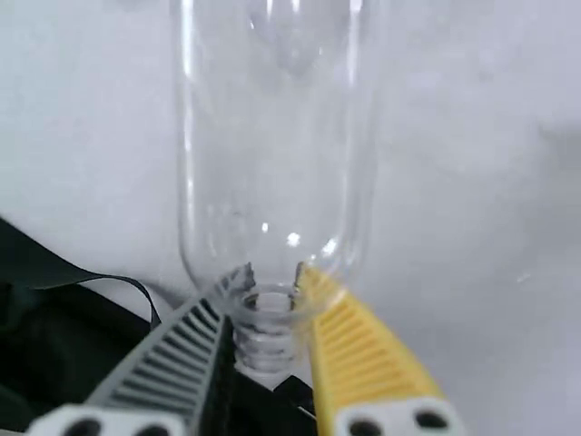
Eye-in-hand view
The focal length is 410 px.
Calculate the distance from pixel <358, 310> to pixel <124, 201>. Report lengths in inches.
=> Roughly 8.7 in.
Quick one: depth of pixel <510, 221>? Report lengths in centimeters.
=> 20.2 cm or so.
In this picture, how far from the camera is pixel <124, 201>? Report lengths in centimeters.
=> 27.5 cm.
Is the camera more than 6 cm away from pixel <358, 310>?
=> Yes
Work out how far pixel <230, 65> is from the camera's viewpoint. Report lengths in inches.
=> 8.0 in.
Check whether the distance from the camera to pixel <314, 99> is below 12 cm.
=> No
